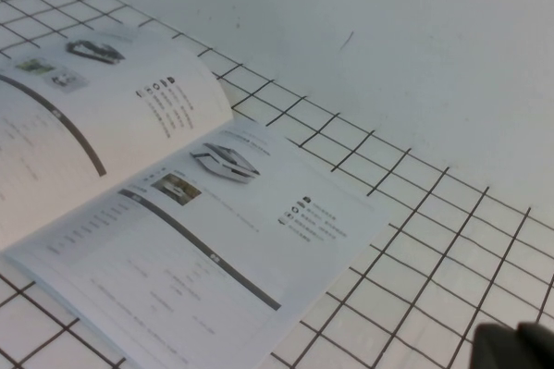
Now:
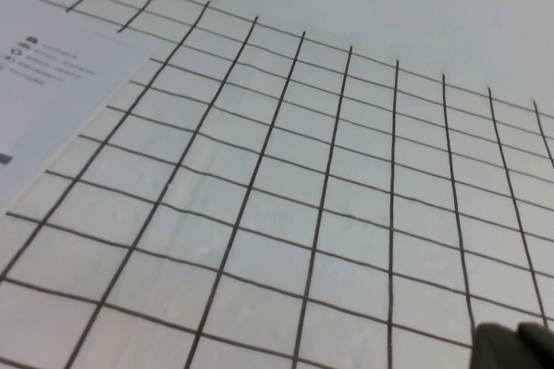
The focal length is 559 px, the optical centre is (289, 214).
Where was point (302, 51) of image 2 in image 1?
[523, 229]
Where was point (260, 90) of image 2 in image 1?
[475, 268]
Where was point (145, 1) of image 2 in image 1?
[394, 163]
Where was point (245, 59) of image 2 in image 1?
[468, 232]
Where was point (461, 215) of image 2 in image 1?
out of view
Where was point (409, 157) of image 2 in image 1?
out of view
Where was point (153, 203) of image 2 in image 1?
[369, 368]
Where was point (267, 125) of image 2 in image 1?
[474, 307]
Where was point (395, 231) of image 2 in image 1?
out of view
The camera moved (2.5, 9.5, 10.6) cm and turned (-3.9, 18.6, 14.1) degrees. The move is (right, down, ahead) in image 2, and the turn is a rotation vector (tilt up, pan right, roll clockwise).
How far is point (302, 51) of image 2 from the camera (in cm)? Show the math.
Same point in image 1: (523, 229)
Lens distortion: small
Corrected for the turn = (523, 229) rotated by (3.9, -18.6, -14.1) degrees = (324, 159)
Parallax in y = 159 - 51 = 108 px
Pixels from centre = 159 - 214 = -55 px
Depth = (focal length * move down - pixels from centre * move ahead) / parallax = (559 * 9.5 - (-55) * 10.6) / 108 = (5310.5 - (-583)) / 108 = 5893.5 / 108 = 54.6 cm
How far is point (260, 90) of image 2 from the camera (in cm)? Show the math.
Same point in image 1: (475, 268)
Lens distortion: small
Corrected for the turn = (475, 268) rotated by (3.9, -18.6, -14.1) degrees = (291, 205)
Parallax in y = 205 - 90 = 115 px
Pixels from centre = 205 - 214 = -9 px
Depth = (focal length * move down - pixels from centre * move ahead) / parallax = (559 * 9.5 - (-9) * 10.6) / 115 = (5310.5 - (-95.4)) / 115 = 5405.9 / 115 = 47.0 cm
